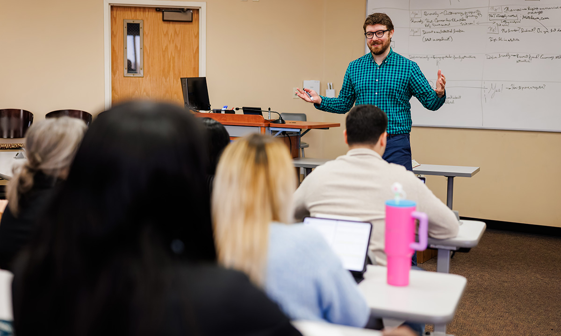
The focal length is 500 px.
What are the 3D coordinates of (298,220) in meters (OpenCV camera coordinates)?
(0.07, 0.22, 2.09)

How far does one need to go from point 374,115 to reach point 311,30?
4.00m

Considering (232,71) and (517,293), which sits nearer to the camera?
(517,293)

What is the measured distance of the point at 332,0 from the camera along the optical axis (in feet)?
18.7

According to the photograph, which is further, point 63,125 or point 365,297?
point 63,125

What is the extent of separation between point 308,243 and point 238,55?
16.5ft

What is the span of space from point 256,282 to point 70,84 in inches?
217

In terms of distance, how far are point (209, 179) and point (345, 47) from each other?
4185 mm

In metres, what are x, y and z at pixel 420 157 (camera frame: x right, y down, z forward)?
(1.50, -0.12, 5.36)

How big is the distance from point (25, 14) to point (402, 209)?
5695 millimetres

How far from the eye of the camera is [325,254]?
1112mm

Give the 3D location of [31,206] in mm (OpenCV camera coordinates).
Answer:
(-849, 130, 1695)

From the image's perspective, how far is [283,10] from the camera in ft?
19.0

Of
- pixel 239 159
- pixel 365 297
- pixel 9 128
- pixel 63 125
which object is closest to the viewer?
pixel 239 159

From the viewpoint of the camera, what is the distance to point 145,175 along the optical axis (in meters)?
0.65

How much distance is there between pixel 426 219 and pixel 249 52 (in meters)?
4.75

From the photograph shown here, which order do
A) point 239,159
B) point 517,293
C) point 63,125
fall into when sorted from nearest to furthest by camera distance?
1. point 239,159
2. point 63,125
3. point 517,293

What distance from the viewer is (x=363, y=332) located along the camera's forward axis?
107 cm

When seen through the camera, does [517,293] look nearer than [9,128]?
Yes

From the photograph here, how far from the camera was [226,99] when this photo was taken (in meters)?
5.90

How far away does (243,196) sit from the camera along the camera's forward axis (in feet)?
3.31

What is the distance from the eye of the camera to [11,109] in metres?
5.61

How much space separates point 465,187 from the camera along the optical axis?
523 centimetres
